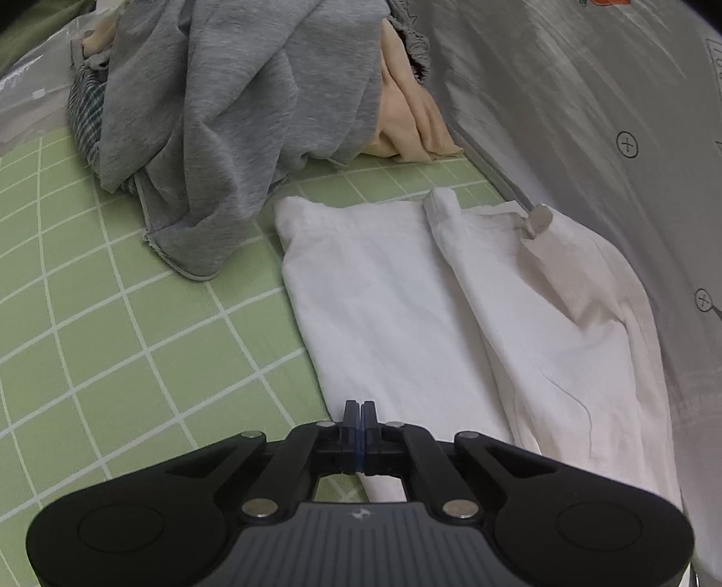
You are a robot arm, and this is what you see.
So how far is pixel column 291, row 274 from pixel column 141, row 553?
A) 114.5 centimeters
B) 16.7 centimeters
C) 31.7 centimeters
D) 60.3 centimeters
B)
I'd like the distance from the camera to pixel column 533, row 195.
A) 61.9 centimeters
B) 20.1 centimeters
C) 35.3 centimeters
C)
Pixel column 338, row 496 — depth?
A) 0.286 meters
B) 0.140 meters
B)
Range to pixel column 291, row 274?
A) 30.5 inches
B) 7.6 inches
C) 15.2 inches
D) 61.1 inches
B)
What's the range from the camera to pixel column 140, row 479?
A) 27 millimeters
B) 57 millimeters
B)
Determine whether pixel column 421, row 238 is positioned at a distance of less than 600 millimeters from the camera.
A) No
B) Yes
B)
